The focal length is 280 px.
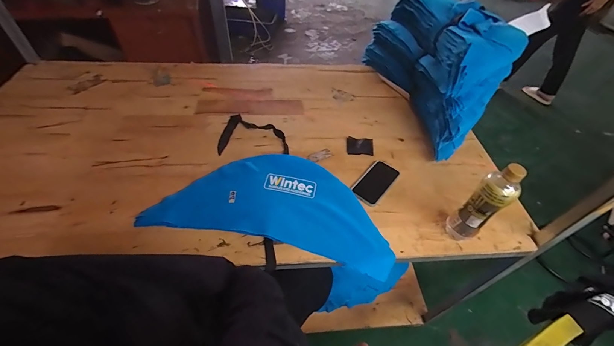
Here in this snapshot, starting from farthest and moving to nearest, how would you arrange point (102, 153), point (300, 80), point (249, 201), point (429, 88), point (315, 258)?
point (300, 80), point (429, 88), point (102, 153), point (249, 201), point (315, 258)

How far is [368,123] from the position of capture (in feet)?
2.924

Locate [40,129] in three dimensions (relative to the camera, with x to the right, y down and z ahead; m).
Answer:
(-0.732, -0.119, 0.768)

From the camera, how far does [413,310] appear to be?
1.162 metres

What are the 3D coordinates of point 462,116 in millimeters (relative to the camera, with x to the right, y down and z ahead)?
(389, -141, 698)

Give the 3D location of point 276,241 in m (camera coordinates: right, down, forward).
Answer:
(-0.066, 0.149, 0.605)

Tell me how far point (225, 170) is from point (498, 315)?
1360 mm

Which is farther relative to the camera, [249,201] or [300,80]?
[300,80]

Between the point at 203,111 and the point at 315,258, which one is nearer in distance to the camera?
the point at 315,258

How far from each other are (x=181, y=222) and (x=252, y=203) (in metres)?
0.158

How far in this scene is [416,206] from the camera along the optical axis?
2.264 feet

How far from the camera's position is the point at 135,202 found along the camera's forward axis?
68.0 centimetres

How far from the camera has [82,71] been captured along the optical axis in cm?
96.0

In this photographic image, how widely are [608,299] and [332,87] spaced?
0.956m

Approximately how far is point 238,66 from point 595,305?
1.264 meters

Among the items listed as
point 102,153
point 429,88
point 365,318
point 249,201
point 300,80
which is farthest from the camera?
point 365,318

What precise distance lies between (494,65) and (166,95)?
0.933m

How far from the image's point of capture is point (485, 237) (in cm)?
64.3

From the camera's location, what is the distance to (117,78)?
0.961 meters

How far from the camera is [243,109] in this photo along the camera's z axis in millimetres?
893

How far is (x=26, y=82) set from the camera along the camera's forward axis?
89.2cm

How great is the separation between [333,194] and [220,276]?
41.4 centimetres
